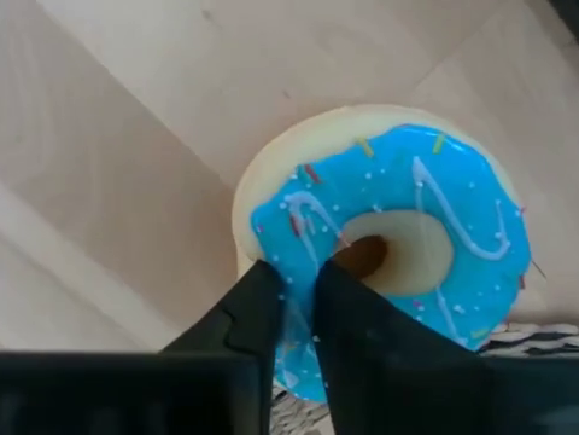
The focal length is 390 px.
- the blue-iced donut located at x=402, y=284 depth value: 0.11 meters.
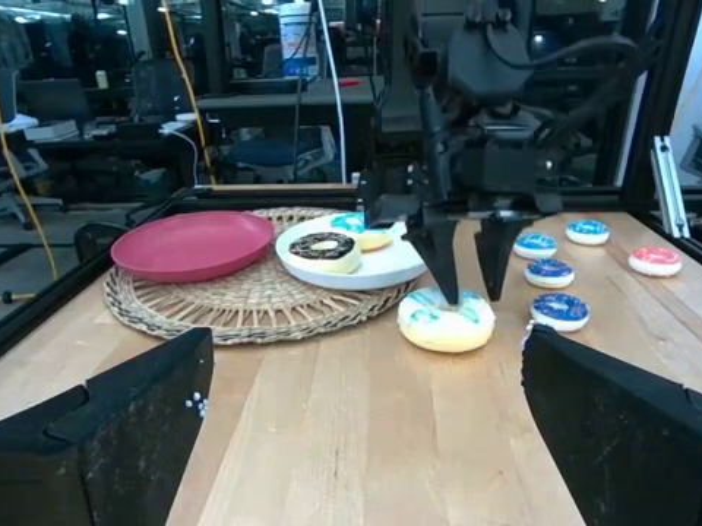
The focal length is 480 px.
- the dark chocolate donut located at x=323, y=247 depth value: 0.53 meters.
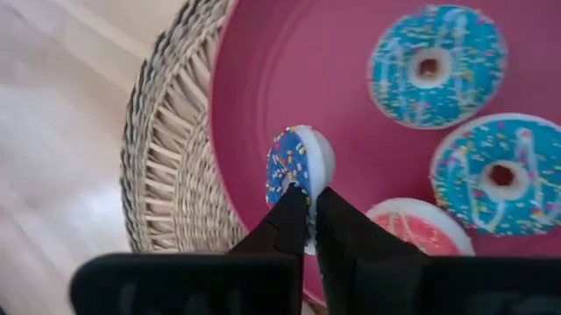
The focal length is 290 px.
- the small blue donut located at x=296, y=164 depth value: 0.11 meters.
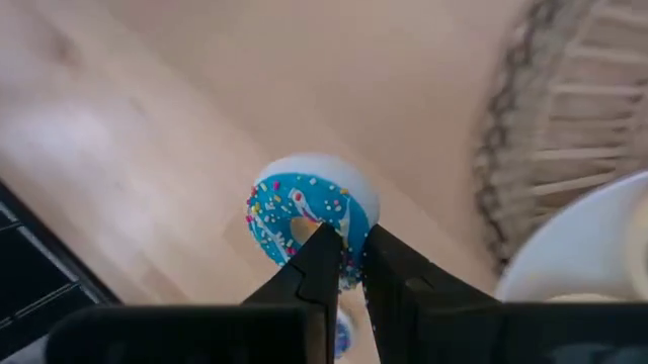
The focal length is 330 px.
- the small blue-iced donut located at x=303, y=219 depth value: 0.10 meters.
